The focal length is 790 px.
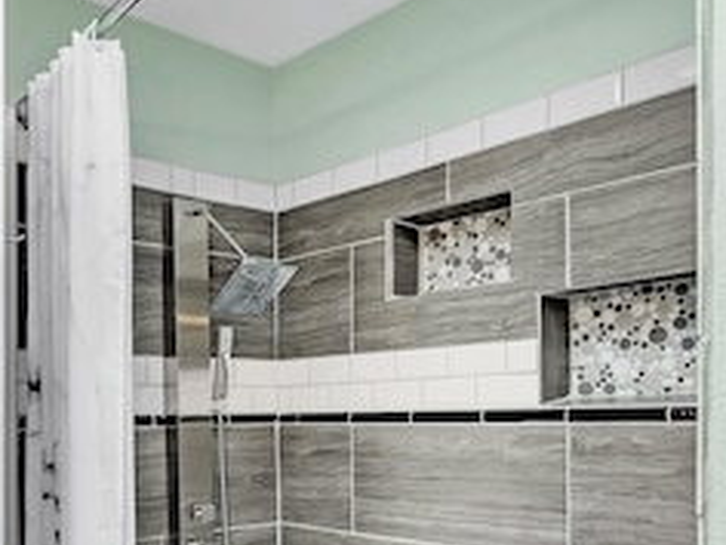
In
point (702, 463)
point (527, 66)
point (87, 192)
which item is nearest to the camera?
point (702, 463)

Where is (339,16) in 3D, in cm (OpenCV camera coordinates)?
(-10, -66, 226)

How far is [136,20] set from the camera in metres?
2.14

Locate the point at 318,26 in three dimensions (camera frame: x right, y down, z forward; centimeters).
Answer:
(-16, -65, 230)

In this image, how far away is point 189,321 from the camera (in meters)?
2.09

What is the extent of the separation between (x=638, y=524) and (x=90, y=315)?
115 centimetres

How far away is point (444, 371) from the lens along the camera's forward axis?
2.00 meters

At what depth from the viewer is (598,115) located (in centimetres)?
185

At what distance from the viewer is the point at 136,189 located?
6.71ft

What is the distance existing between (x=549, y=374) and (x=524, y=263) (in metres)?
0.25

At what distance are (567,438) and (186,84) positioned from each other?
135 cm

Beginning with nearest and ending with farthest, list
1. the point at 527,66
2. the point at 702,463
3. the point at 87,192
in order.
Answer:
1. the point at 702,463
2. the point at 87,192
3. the point at 527,66

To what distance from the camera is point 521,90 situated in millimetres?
1971

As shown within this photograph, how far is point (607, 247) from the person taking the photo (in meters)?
1.80

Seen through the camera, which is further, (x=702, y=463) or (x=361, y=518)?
(x=361, y=518)

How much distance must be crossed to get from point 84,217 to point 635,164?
109 centimetres

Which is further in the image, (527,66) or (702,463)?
(527,66)

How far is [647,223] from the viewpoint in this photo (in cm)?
175

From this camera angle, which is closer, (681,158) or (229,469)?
(681,158)

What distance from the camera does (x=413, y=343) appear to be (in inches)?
81.2

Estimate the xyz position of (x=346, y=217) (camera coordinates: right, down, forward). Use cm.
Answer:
(-7, -14, 226)

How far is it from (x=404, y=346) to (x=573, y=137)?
0.60 meters

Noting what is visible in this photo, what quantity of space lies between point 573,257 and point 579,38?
0.46 m
